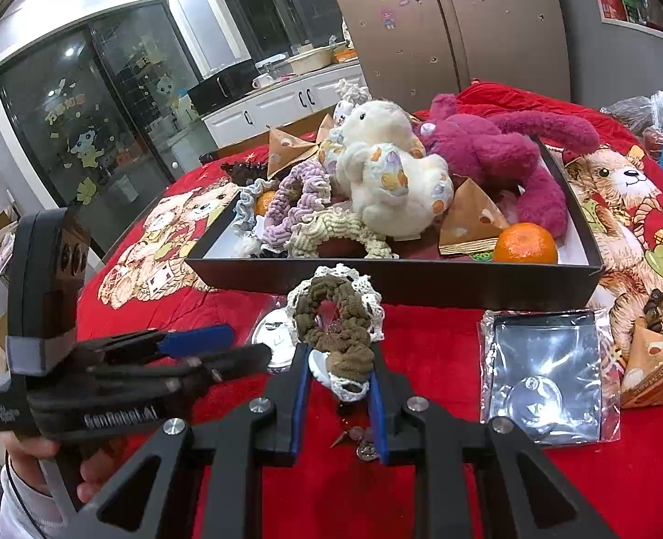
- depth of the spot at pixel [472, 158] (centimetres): 18
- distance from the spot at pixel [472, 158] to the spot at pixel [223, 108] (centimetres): 203
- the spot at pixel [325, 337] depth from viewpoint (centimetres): 12
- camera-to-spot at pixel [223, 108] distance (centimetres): 167
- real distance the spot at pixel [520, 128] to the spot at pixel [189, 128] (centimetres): 244
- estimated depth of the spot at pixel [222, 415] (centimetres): 16
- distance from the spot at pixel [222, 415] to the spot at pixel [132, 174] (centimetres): 197
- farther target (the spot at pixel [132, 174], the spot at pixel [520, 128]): spot at pixel [132, 174]
